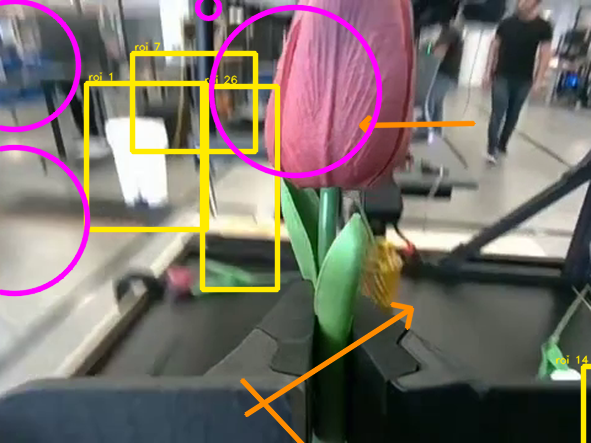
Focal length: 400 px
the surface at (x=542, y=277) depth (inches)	28.2
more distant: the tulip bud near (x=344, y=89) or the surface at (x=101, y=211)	surface at (x=101, y=211)
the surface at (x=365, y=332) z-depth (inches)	2.9
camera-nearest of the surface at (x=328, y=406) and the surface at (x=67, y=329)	surface at (x=328, y=406)
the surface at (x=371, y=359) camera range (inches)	2.6
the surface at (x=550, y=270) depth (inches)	29.0
